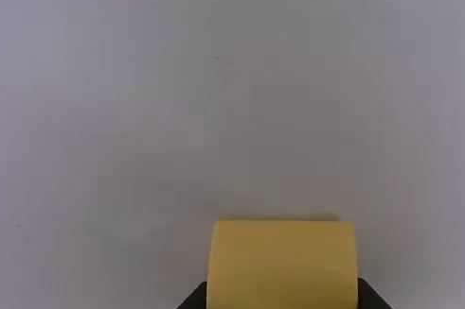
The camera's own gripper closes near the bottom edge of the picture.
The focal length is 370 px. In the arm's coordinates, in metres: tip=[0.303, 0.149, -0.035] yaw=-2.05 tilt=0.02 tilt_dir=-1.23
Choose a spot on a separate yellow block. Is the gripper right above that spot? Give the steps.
Separate yellow block: at (281, 283)
Spot straight below the gripper: (283, 300)
Offset right in the image ≈ -0.001 m
Offset up in the image ≈ 0.014 m
Image right, in the arm's axes = (cos(yaw), sin(yaw)) = (cos(-2.05), sin(-2.05)) = (-0.461, -0.887)
Image up, in the arm's axes = (-sin(yaw), cos(yaw)) = (0.887, -0.461)
Move = offset right × image right + offset up × image up = -0.001 × (-0.461, -0.887) + 0.014 × (0.887, -0.461) = (0.013, -0.006) m
New position = tip + move = (0.303, 0.149) + (0.013, -0.006) = (0.316, 0.143) m
Length of the move = √(0.013² + (-0.006)²) = 0.014 m
Lined up (within 0.02 m)? 0.014 < 0.02, so yes
